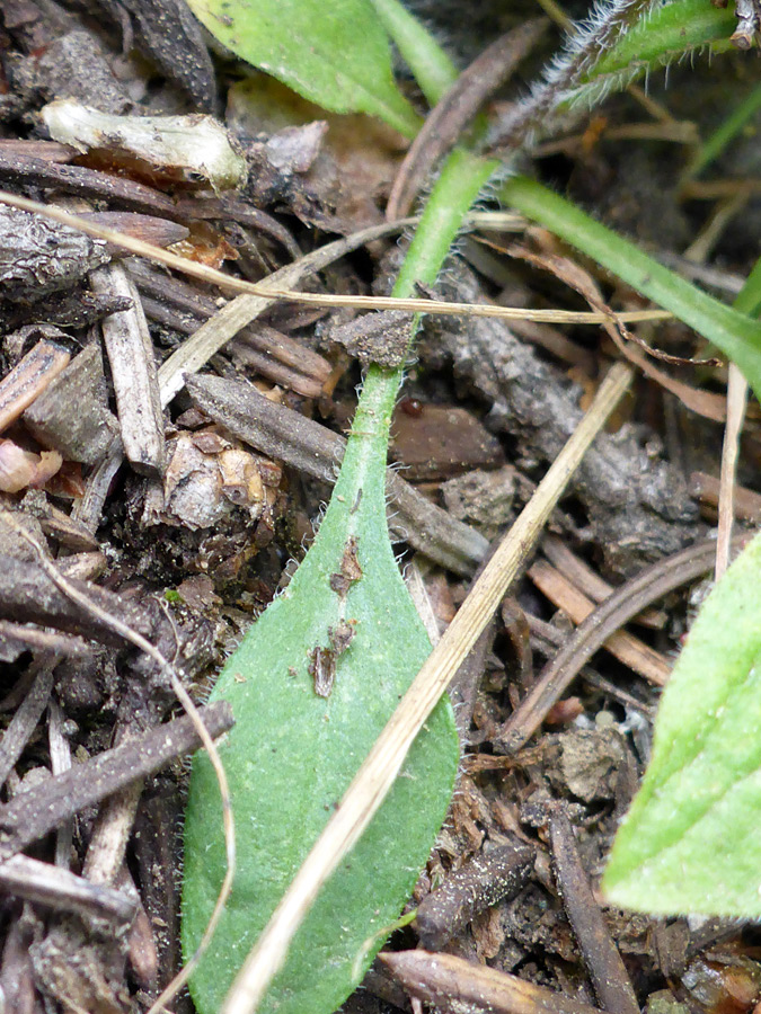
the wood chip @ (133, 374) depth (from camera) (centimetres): 7.0
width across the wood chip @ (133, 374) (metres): 0.003
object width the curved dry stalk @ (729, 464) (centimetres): 0.1
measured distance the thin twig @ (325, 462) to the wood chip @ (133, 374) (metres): 0.013
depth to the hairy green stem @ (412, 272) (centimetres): 7.8
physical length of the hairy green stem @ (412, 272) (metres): 0.027
